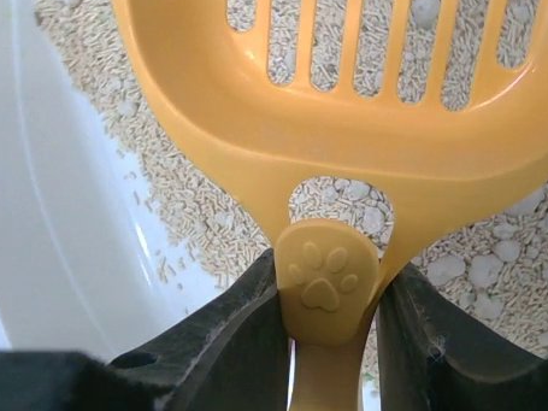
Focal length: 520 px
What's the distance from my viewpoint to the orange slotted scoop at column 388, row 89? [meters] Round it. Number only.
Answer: 0.13
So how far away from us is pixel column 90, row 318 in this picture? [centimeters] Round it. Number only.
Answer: 25
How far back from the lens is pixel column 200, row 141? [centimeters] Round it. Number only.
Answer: 11
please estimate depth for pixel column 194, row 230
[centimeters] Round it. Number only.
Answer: 27
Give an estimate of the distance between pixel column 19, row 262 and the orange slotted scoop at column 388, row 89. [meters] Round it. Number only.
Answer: 0.17
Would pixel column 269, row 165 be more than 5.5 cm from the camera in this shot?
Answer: yes
